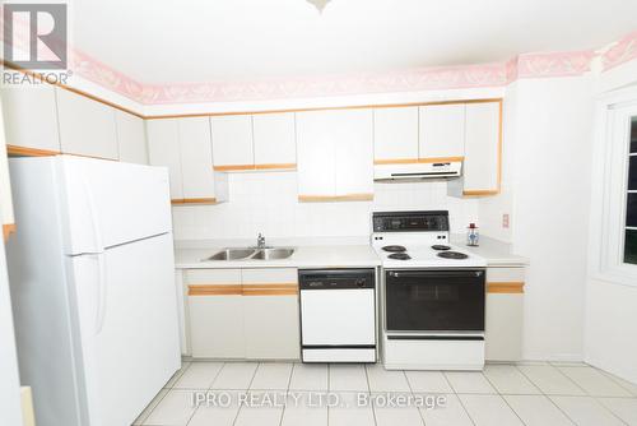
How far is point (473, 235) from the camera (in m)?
2.631
